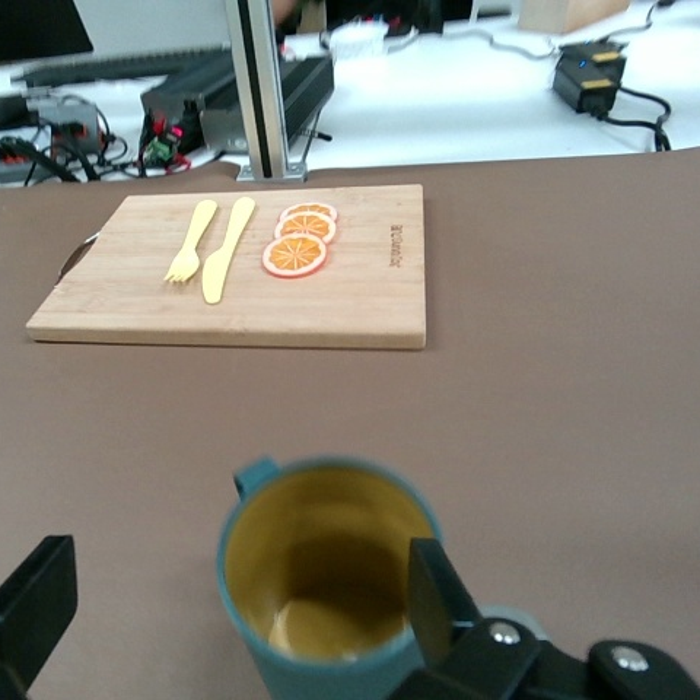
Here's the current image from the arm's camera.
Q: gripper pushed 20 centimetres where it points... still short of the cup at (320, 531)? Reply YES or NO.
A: NO
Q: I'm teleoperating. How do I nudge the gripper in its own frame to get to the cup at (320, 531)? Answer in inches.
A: It's 1.2 inches to the right, 1.1 inches down and 3.7 inches forward in the gripper's frame.
